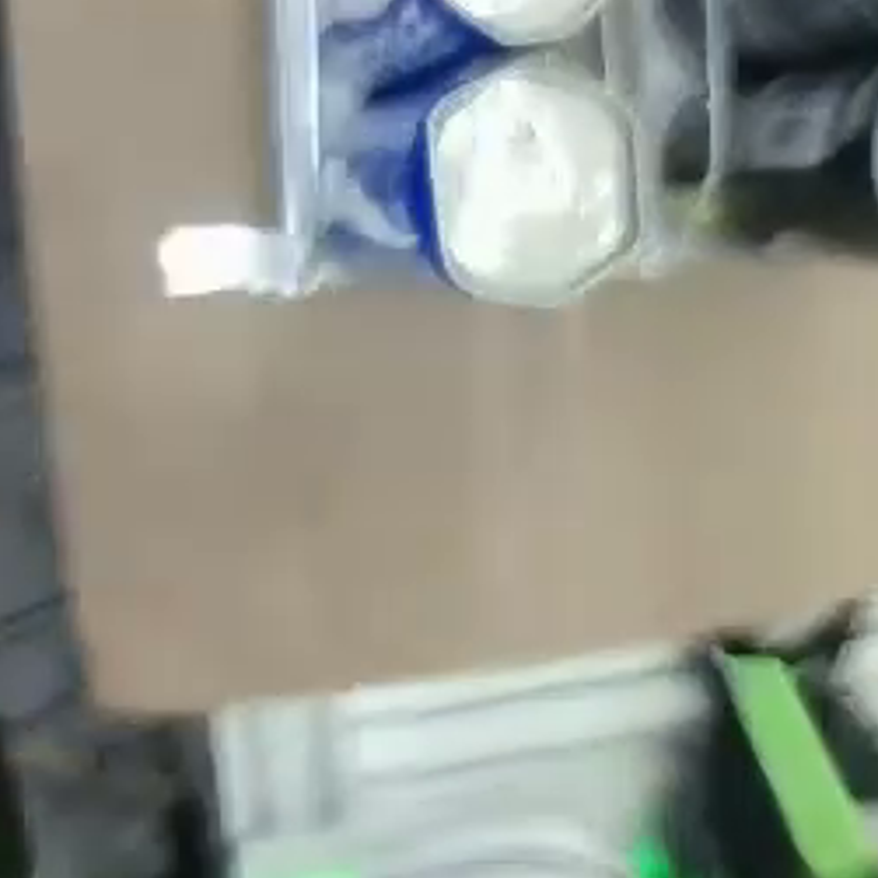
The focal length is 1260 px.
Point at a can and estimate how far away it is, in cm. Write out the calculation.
Location: (487, 180)
Opposite edges: (480, 64), (480, 295)
Size in pixels = 295 - 64 = 231 px
Physical size ≈ 4.7 cm
Depth = focal length · physical size / size in pixels = 1260 · 4.7 / 231 = 25.6 cm
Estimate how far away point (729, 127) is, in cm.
35.3
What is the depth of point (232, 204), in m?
0.385
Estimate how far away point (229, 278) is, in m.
0.385
